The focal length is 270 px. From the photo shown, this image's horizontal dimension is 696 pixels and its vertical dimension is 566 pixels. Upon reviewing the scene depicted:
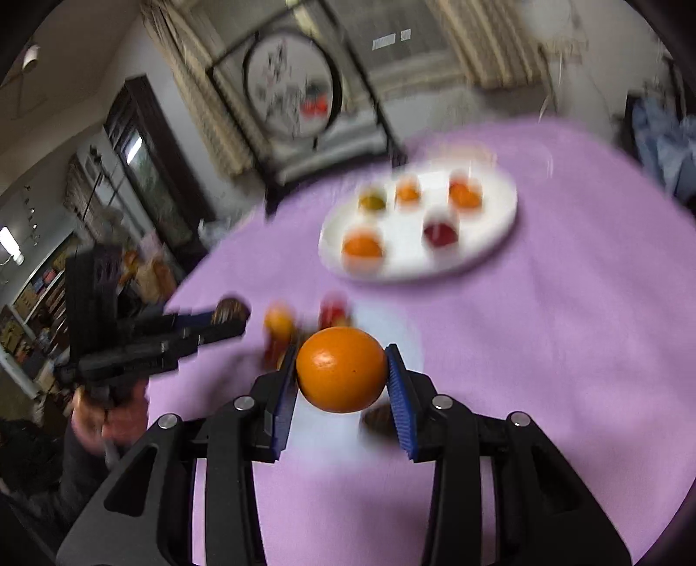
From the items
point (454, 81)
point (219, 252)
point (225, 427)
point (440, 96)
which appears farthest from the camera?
point (440, 96)

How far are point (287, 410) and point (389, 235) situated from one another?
27.8 centimetres

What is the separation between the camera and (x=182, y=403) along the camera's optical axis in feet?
0.865

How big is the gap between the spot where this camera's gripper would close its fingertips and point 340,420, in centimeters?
8.4

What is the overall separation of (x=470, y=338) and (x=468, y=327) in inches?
0.44

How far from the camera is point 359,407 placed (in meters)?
0.103

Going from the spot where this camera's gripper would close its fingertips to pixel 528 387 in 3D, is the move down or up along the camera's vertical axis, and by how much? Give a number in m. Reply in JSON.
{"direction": "down", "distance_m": 0.030}

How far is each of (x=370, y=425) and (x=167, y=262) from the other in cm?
211.7

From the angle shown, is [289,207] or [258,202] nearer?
[289,207]

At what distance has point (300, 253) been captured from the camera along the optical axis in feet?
1.339

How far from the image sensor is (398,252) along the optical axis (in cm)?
29.8

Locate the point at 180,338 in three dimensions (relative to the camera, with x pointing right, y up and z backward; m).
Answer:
(-0.116, -0.038, -0.161)

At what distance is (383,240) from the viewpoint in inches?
13.02

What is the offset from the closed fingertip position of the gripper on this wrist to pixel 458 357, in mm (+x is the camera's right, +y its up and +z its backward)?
(83, -17, -50)

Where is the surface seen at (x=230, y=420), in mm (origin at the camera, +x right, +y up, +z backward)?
(-34, -40, -67)

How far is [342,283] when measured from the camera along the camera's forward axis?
30.9 centimetres

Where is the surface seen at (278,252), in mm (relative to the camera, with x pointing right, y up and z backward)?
(-115, 56, -450)

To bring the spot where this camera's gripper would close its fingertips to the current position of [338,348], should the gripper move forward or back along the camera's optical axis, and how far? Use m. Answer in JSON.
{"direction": "back", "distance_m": 0.025}

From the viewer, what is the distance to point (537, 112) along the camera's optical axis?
708 mm

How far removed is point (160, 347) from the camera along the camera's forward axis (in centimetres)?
14.1

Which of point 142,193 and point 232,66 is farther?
point 142,193

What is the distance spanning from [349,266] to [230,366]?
7.02 inches

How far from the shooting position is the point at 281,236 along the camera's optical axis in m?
0.498

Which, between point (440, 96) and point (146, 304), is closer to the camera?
point (440, 96)

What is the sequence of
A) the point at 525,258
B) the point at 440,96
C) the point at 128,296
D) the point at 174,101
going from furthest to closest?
the point at 128,296 > the point at 174,101 > the point at 440,96 > the point at 525,258

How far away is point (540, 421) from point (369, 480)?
114 mm

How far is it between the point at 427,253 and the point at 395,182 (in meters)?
0.185
